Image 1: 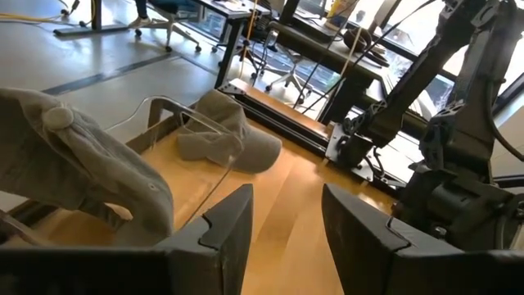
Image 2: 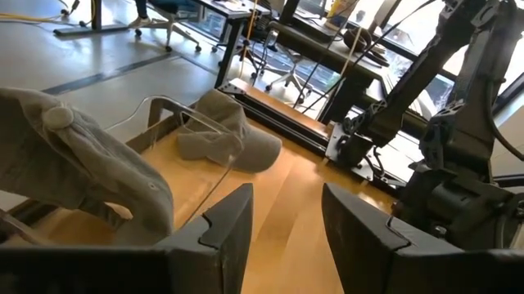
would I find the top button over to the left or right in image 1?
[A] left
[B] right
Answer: A
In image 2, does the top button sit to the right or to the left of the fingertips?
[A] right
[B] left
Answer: B
